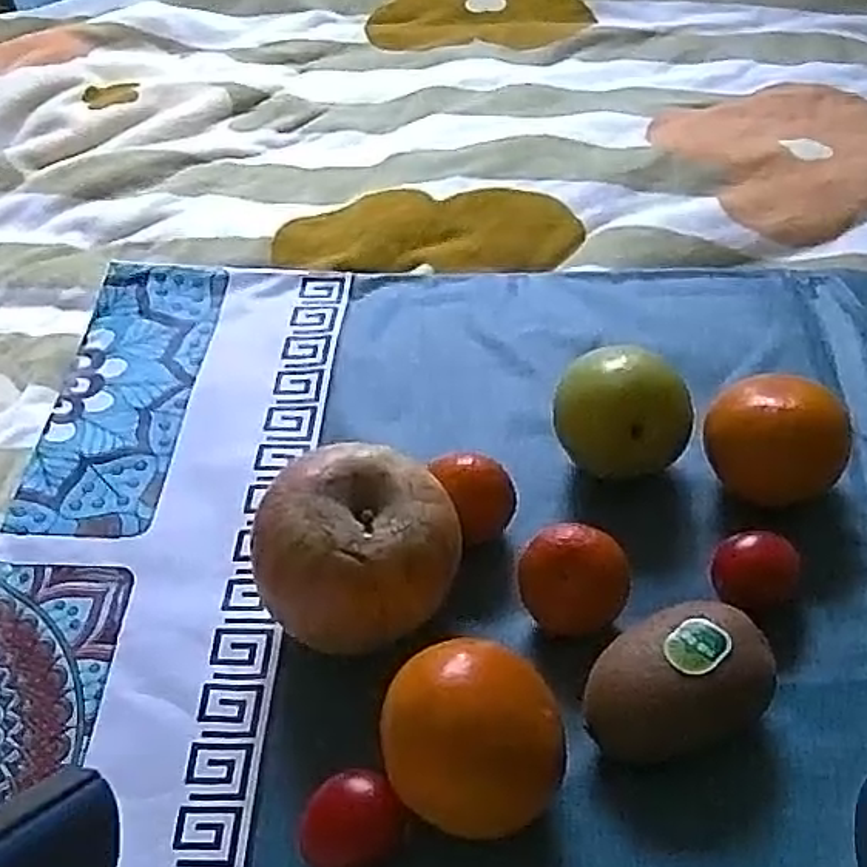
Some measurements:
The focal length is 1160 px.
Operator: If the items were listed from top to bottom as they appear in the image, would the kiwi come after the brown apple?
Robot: yes
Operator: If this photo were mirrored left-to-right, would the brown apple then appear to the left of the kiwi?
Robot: no
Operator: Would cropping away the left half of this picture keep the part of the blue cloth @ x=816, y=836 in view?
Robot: yes
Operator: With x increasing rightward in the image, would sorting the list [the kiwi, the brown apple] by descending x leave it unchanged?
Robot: yes
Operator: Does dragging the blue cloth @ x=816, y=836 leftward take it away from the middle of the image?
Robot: no
